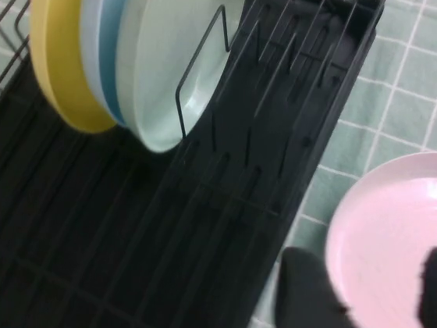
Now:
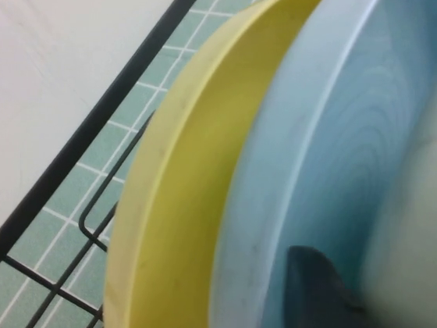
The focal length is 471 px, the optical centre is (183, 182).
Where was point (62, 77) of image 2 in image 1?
out of view
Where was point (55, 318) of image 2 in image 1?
out of view
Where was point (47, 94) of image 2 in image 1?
out of view
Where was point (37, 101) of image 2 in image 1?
out of view
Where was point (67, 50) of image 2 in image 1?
out of view
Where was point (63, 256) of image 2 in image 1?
out of view
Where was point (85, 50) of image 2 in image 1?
out of view
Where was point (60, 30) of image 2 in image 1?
out of view
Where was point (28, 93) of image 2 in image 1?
out of view
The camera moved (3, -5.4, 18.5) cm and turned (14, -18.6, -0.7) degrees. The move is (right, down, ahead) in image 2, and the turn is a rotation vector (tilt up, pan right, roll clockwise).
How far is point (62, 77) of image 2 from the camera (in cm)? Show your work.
Same point in image 1: out of view, so can't triangulate
Depth by eye: about 41.5 cm
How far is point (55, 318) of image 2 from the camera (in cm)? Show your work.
Same point in image 1: out of view, so can't triangulate
Depth by eye: about 35.6 cm
